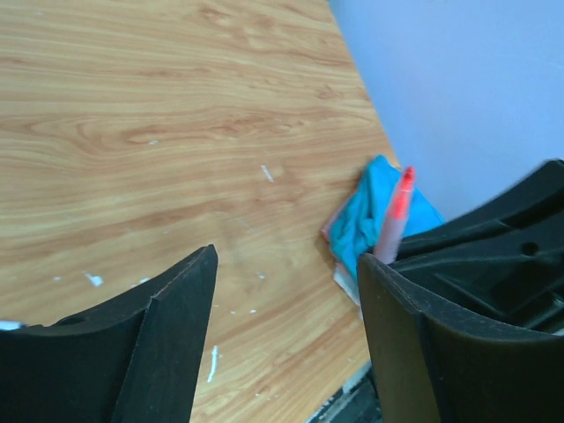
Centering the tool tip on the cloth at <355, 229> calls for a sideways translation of 3.8 in right.
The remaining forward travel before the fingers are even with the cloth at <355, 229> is 9.1 in.
